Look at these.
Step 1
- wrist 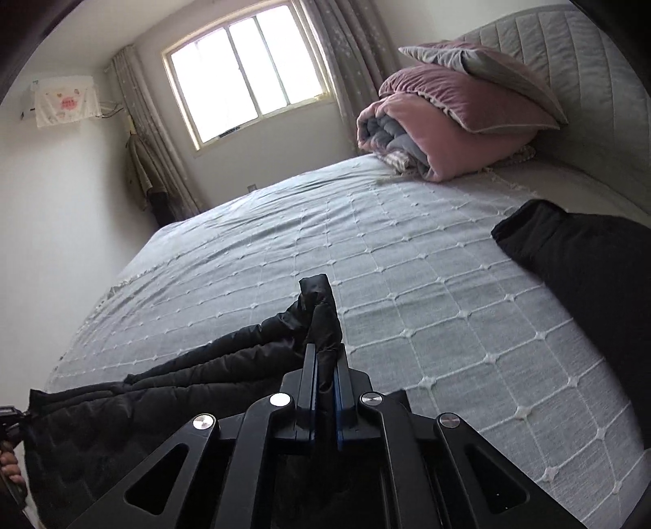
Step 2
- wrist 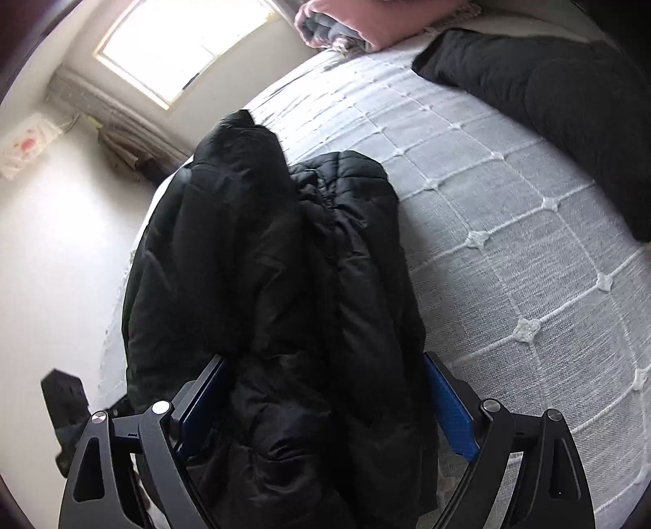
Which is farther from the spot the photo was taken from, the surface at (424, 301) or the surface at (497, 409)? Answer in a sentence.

Of the surface at (424, 301) and the surface at (497, 409), the more remote from the camera is the surface at (424, 301).

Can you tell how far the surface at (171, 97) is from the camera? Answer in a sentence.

From the viewpoint of this photo, the surface at (171, 97) is 60.0 inches away.

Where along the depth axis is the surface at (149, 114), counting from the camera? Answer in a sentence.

Measured from the camera, the surface at (149, 114) is 61.4 inches away.

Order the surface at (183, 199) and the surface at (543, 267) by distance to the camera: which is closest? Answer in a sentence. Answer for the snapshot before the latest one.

Comparing the surface at (183, 199) and the surface at (543, 267), the smaller distance from the camera belongs to the surface at (543, 267).

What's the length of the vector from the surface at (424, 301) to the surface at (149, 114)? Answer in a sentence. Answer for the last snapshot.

The straight-line distance between the surface at (424, 301) and the surface at (149, 114) is 110.2 inches.

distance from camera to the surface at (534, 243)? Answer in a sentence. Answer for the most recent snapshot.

The surface at (534, 243) lies at roughly 5.0 inches from the camera.

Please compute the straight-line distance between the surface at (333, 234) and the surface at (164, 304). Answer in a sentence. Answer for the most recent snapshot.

The Euclidean distance from the surface at (333, 234) to the surface at (164, 304) measures 4.0 inches.

